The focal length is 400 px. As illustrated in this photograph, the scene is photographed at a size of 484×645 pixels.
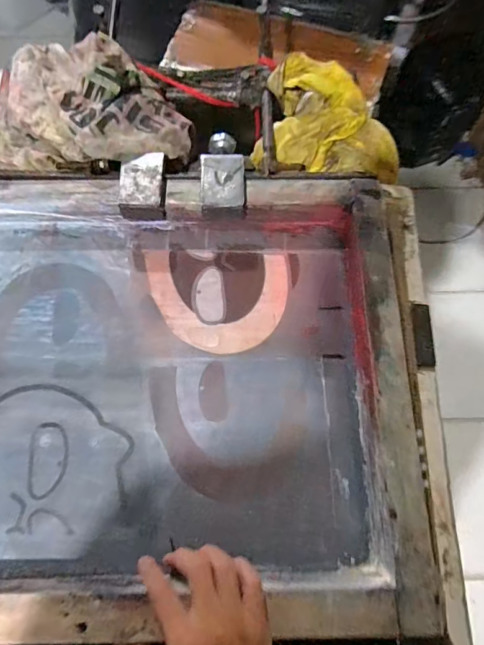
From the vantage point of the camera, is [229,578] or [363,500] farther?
[363,500]

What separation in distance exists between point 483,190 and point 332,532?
54.11 inches

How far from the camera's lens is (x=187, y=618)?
1.096ft

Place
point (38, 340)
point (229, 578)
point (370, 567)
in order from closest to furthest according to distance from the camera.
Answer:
point (229, 578), point (370, 567), point (38, 340)

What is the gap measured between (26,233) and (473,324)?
4.165ft

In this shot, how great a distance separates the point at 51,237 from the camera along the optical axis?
1.701 ft

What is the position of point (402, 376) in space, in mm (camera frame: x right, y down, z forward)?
(166, 56, 419)

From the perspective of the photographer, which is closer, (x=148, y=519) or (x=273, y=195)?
(x=148, y=519)

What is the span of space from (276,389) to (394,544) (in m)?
0.185

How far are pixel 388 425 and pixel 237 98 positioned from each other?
1.578 feet

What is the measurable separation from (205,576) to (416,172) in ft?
4.957

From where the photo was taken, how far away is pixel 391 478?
0.391 m

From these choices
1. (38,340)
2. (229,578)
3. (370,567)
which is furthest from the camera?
(38,340)

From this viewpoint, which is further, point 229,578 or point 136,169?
point 136,169

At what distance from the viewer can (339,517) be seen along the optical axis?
1.365ft

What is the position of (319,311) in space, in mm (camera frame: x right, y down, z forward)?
(93, -14, 484)

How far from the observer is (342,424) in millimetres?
444

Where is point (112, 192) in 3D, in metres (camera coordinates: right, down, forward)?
(-0.160, -0.161, 0.501)

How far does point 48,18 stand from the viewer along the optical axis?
1.530 metres

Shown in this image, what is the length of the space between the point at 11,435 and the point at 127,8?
94.9 centimetres

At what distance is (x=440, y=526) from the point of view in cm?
42.1

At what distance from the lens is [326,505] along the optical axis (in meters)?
0.421

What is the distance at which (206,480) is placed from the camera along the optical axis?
42.9 centimetres
